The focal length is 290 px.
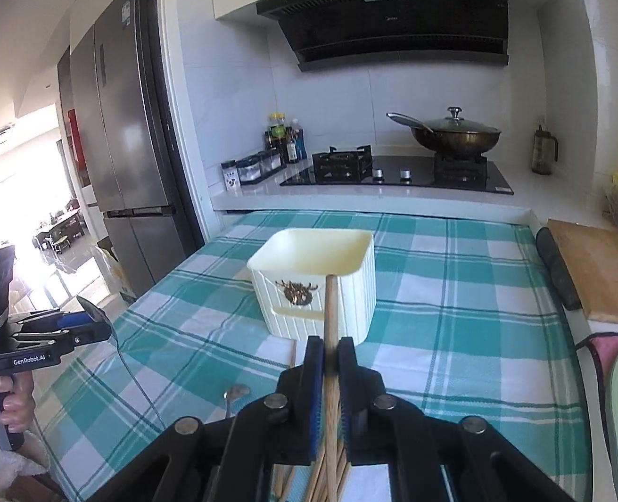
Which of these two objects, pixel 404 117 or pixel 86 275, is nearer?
pixel 404 117

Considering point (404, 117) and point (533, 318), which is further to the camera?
point (404, 117)

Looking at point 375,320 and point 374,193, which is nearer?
point 375,320

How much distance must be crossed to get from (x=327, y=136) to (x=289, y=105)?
9.98 inches

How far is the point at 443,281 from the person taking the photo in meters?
0.48

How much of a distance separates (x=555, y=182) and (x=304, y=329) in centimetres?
98.8

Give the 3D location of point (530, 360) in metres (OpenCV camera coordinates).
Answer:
(0.299, 0.146, 0.287)

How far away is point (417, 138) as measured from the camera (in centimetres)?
86.4

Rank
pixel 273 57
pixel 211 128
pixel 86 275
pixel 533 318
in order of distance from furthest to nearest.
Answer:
pixel 86 275, pixel 273 57, pixel 211 128, pixel 533 318

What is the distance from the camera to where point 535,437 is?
0.20 meters

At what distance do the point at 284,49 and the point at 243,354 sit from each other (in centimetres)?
135.4

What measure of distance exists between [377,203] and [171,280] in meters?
0.56

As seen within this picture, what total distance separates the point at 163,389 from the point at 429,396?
0.37m

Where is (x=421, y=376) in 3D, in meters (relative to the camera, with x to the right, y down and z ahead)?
(0.142, 0.159, 0.323)

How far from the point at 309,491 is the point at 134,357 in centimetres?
37.9

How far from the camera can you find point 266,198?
2.992 ft

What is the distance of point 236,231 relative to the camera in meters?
0.84

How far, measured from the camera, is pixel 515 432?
21.3 cm

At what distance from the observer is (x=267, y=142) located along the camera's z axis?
1.26 m

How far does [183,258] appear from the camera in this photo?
117.0 centimetres

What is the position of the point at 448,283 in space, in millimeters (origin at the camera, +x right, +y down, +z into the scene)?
(248, 56, 472)

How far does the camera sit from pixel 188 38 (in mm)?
757

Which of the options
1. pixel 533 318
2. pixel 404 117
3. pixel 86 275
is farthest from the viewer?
pixel 86 275
